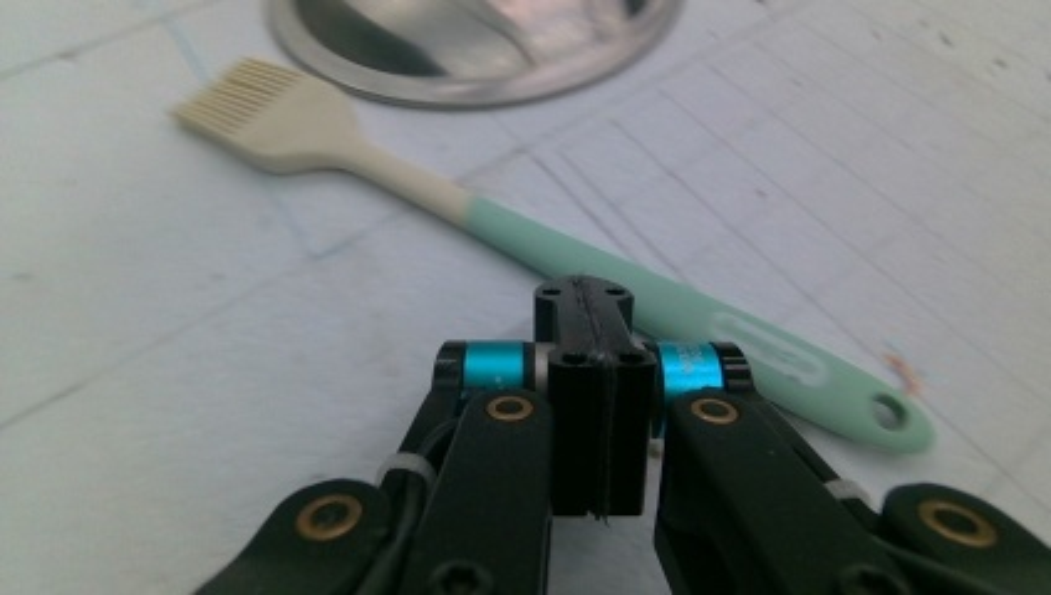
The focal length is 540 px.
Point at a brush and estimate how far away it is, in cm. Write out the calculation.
Position in the image: (271, 112)
Opposite edges: (210, 87), (923, 415)
Apparent size = √((923 − 210)² + (415 − 87)²) = 785 px
True size ≈ 20.9 cm
Depth = focal length × true size / apparent size = 540 × 20.9 / 785 = 14.4 cm
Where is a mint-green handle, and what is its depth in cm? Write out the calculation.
Position in the image: (809, 380)
Opposite edges: (469, 212), (931, 442)
Apparent size = √((931 − 469)² + (442 − 212)²) = 516 px
True size ≈ 11.1 cm
Depth = focal length × true size / apparent size = 540 × 11.1 / 516 = 11.6 cm
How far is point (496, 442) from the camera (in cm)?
6.4
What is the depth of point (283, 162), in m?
0.150
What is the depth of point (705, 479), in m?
0.061
